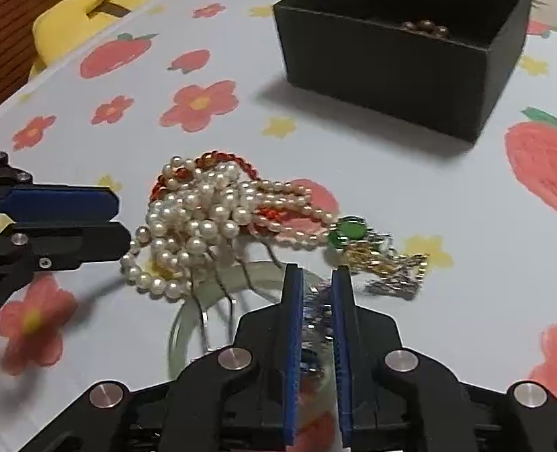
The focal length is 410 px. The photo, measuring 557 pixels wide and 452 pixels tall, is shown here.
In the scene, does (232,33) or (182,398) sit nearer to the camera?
(182,398)

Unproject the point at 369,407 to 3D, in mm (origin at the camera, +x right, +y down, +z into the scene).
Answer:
(17, 36, 73)

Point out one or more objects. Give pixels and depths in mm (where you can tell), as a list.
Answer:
- pearl necklace (192, 221)
- jade bangle (185, 329)
- open black box (407, 47): 177 mm
- green-stone brooch (353, 232): 169 mm

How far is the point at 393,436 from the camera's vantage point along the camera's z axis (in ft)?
0.228

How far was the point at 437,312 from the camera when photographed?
0.484ft

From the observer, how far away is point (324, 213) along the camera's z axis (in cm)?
18.5

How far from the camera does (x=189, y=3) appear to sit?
1.310 feet

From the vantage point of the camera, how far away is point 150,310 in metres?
0.173

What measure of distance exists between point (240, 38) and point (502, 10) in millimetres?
207

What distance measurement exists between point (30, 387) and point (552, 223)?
24.9 cm

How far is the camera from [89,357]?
0.535 feet

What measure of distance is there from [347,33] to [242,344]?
0.548 ft

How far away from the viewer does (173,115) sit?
0.856ft

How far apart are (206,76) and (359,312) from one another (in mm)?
237

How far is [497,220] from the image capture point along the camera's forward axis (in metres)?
0.166

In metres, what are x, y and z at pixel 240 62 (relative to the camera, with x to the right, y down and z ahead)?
(-0.030, -0.120, 0.289)

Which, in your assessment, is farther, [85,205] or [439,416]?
[85,205]

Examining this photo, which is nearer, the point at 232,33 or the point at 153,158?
the point at 153,158
